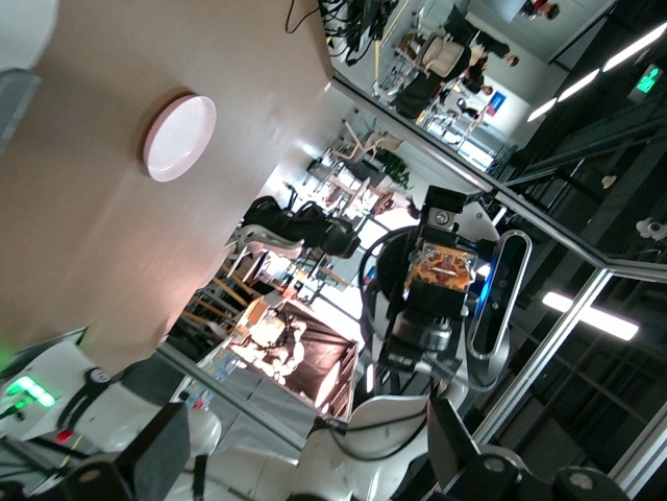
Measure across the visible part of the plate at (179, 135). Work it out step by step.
Actual size ≈ 18.0 cm
Opposite edges: (157, 179), (199, 95)
Size in pixels = √((199 − 157)² + (179 − 95)²) = 94 px
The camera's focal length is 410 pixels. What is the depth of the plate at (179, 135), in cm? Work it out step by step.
Distance = focal length × actual size ÷ size in pixels = 410 × 18.0 ÷ 94 = 78.5 cm
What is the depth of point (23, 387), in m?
0.767
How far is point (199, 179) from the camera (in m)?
0.996
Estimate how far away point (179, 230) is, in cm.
107.0
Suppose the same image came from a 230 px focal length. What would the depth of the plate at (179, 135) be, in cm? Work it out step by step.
Distance = focal length × actual size ÷ size in pixels = 230 × 18.0 ÷ 94 = 44.0 cm
